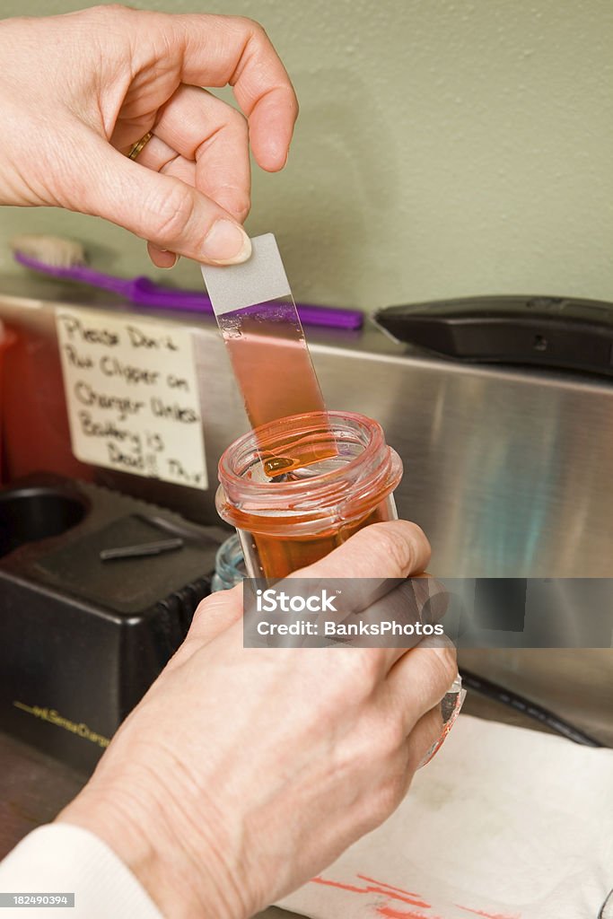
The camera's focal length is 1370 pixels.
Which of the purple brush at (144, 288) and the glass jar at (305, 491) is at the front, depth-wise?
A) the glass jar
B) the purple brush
A
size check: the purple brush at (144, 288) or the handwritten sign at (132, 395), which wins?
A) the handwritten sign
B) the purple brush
B
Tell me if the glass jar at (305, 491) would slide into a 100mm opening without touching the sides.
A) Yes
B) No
A
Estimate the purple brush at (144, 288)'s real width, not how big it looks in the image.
12mm
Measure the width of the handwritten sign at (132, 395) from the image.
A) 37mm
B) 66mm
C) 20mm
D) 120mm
B
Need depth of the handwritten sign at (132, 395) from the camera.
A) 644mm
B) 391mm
A
